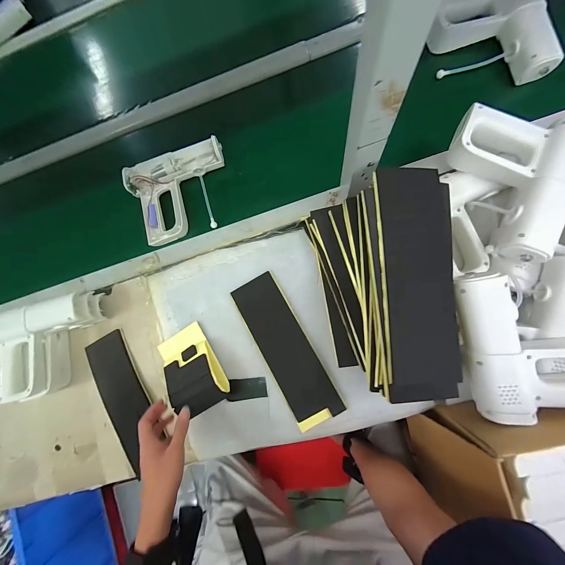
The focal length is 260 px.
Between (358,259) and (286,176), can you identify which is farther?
(286,176)

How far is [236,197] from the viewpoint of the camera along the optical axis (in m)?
0.67

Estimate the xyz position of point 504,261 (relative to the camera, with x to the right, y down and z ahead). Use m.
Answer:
(0.351, -0.033, 0.407)

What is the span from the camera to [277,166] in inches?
27.36

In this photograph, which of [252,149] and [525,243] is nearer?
[525,243]

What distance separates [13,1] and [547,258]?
1.32m

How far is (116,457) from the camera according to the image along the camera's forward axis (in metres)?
0.56

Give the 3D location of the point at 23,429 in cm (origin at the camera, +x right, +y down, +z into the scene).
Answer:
(-59.9, 34.1, 59.4)

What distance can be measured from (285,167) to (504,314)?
58.3cm

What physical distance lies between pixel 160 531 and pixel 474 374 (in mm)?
479

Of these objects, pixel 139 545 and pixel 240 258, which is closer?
pixel 139 545

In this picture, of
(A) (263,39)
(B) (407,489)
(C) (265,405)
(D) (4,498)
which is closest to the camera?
(B) (407,489)

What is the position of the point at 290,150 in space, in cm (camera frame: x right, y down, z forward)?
(2.3, -35.4, 68.8)

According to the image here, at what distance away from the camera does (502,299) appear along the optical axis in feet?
1.13

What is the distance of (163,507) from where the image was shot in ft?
1.12

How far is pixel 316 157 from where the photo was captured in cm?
70.5

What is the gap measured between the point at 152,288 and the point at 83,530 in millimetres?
737

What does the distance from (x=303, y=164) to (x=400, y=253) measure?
0.44 metres

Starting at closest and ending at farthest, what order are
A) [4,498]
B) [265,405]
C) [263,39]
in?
[265,405] < [4,498] < [263,39]

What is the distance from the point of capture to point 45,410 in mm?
568

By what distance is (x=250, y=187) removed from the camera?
0.69 m

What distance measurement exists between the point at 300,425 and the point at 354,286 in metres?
0.28

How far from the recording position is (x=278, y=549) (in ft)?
1.52
